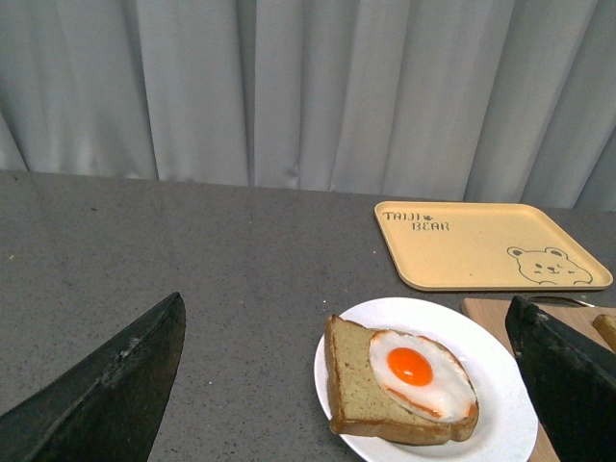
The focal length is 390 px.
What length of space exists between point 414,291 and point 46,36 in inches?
27.02

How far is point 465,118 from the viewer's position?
645 mm

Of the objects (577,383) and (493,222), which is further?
(493,222)

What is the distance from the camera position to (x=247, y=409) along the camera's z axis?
0.35 metres

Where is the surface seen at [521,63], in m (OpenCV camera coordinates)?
(0.340, -0.276, 0.606)

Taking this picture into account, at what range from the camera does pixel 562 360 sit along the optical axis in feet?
0.26

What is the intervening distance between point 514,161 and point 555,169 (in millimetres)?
103

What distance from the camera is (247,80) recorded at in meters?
0.64

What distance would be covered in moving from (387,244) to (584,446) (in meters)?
0.53

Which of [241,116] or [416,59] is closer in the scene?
[416,59]

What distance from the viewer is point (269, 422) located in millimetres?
343

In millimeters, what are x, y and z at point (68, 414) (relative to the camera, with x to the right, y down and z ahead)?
(-38, 28, 60)

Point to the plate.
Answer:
(500, 386)

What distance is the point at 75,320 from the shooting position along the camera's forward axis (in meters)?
0.43

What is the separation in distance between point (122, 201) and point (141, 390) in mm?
667

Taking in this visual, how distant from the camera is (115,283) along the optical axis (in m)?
0.49

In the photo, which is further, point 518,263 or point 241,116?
point 241,116

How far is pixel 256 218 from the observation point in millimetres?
644
